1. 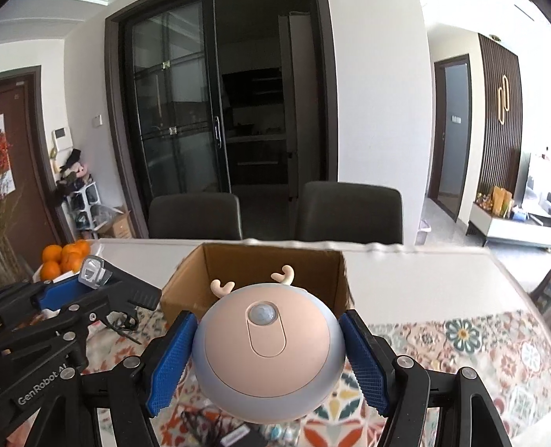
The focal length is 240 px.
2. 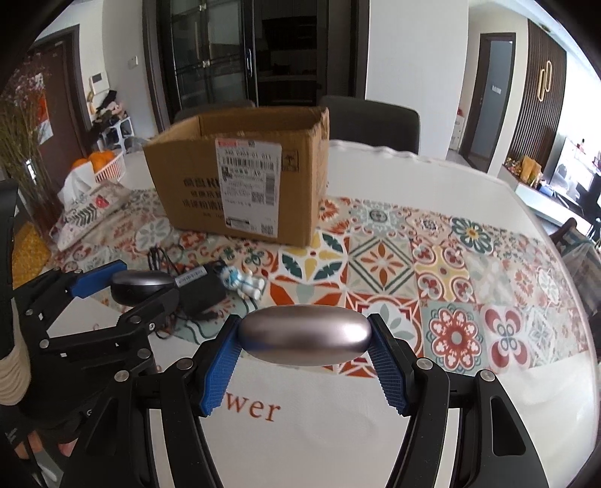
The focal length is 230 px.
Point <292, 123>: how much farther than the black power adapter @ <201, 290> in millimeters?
around 83 millimeters
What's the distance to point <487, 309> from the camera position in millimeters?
around 232 millimeters
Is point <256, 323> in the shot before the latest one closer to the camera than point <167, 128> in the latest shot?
yes
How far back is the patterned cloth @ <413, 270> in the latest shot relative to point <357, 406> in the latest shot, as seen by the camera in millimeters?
around 106 millimeters
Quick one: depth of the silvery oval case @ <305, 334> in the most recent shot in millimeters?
around 92 millimeters
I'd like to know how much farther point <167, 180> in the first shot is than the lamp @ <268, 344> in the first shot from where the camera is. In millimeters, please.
around 1607 millimeters
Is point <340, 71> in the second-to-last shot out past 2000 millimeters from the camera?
no
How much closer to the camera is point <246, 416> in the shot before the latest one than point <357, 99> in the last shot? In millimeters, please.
591 millimeters
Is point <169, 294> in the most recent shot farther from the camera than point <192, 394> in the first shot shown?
no
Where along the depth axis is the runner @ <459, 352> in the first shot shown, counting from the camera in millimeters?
around 296 millimeters
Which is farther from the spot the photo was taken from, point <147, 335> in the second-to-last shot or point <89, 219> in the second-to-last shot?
point <89, 219> in the second-to-last shot
